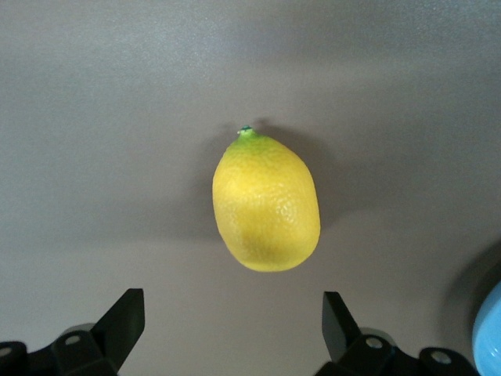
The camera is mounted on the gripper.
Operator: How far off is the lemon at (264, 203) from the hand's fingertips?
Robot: 5.9 centimetres.
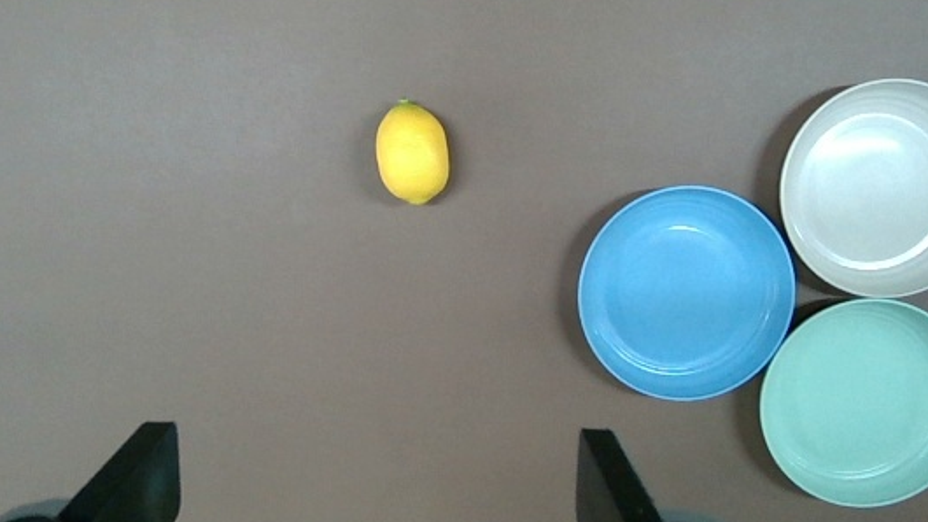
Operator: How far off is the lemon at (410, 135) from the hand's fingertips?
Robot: 42.5 centimetres.
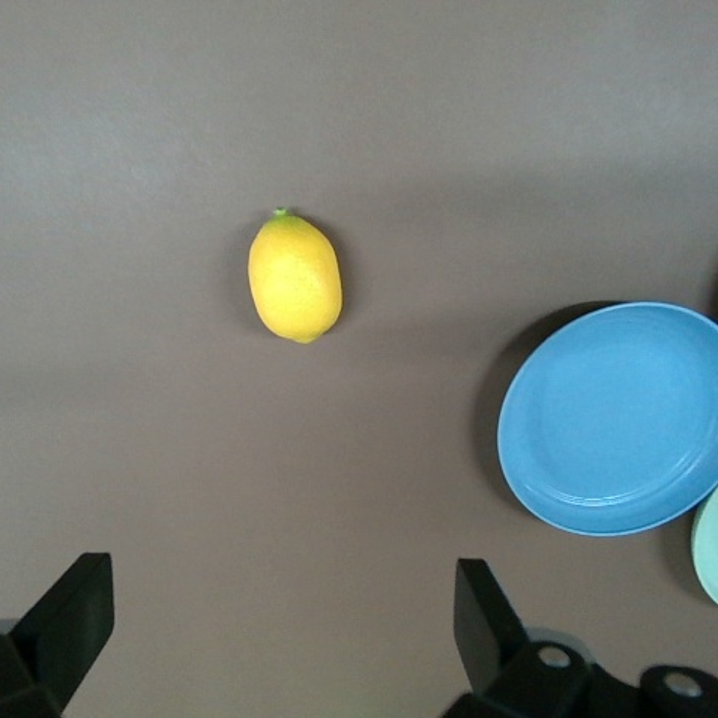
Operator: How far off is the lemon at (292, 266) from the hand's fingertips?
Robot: 24.9 centimetres.
